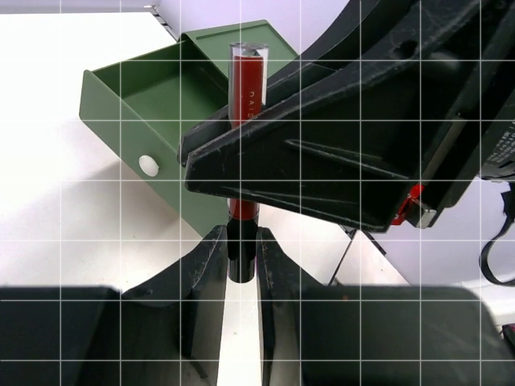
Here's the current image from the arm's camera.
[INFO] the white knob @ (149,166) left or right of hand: left
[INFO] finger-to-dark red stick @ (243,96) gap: 7 cm
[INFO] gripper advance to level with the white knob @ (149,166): 13 cm
